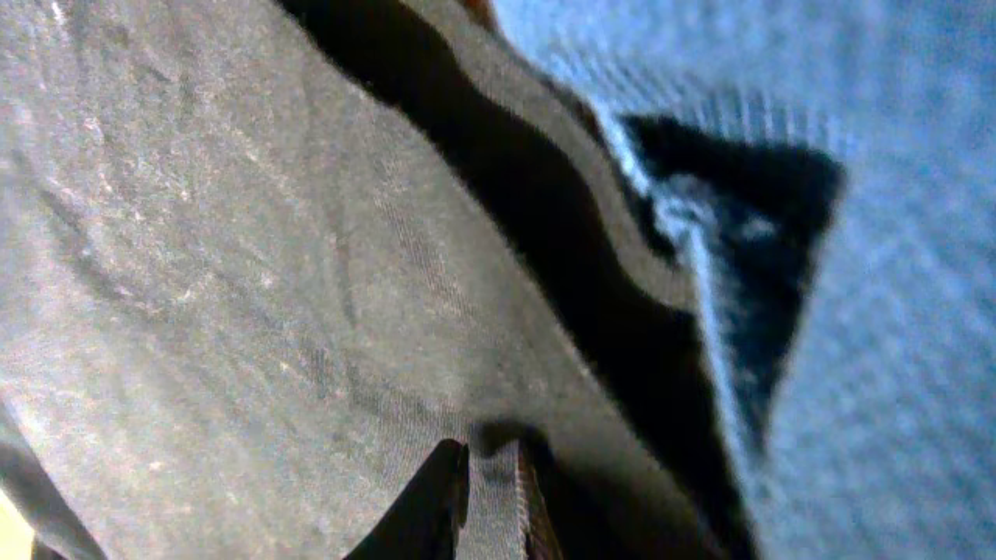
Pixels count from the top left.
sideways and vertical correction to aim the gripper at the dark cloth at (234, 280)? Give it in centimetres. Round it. Left 6 centimeters, up 2 centimeters
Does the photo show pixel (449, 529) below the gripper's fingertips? Yes
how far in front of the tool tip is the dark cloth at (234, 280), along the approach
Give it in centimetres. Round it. 4 centimeters
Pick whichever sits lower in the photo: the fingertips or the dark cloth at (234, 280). The fingertips
